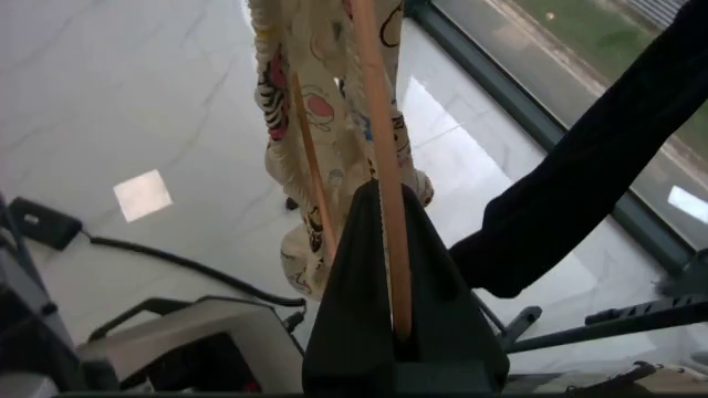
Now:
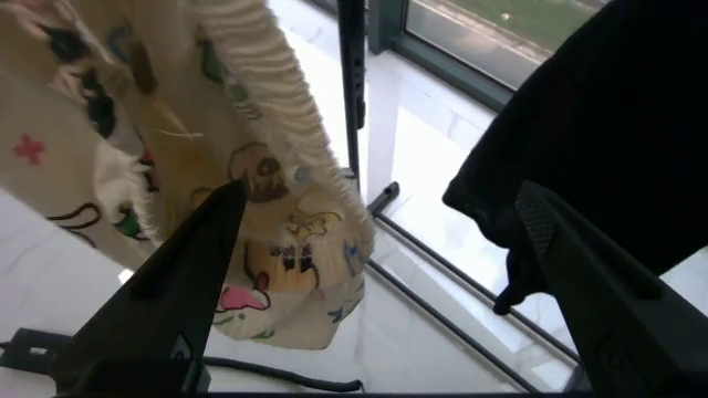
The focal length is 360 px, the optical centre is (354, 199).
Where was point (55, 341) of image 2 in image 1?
[47, 213]
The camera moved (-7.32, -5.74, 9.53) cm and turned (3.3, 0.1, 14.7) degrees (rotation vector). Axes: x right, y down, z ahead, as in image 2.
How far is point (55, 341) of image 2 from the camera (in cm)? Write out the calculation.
Match in image 1: (47, 213)
Lens distortion: too large to triangulate
Depth: about 104.5 cm
